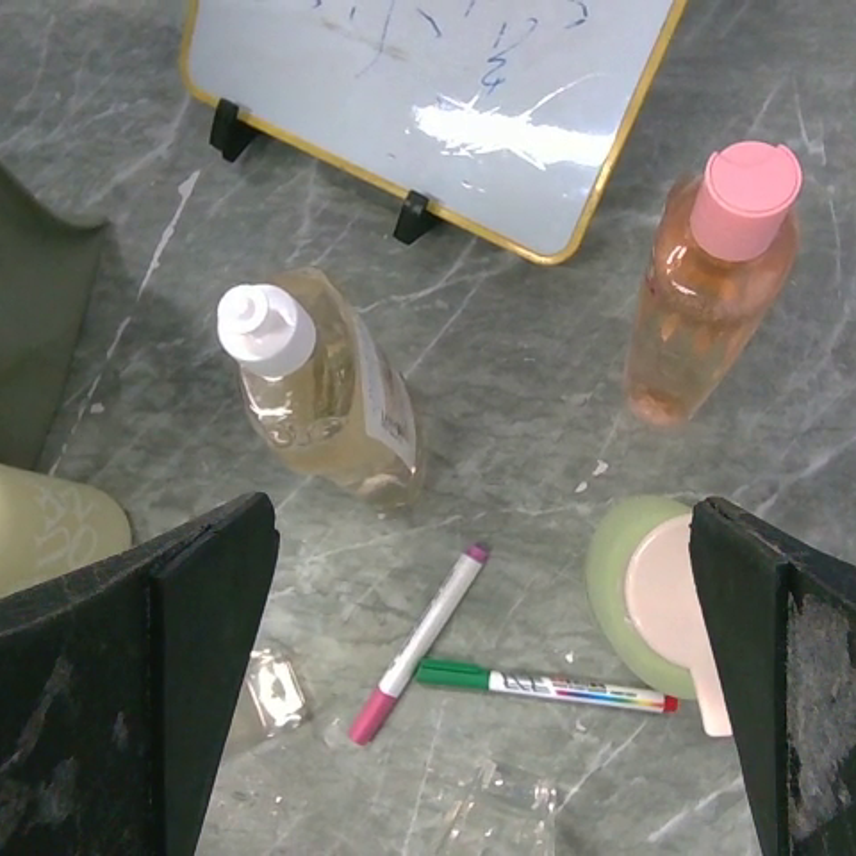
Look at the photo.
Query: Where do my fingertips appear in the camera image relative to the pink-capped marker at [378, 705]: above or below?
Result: Above
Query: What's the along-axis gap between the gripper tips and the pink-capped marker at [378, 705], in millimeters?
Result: ~40 millimeters
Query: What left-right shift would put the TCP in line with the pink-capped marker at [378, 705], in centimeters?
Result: Left by 6.7 centimeters
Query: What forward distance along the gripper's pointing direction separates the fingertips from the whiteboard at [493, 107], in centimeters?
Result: ~31.5 centimeters
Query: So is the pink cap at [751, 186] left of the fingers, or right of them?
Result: Right
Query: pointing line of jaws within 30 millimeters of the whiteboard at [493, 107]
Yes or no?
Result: No
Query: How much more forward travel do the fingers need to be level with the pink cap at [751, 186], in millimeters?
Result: ~119 millimeters
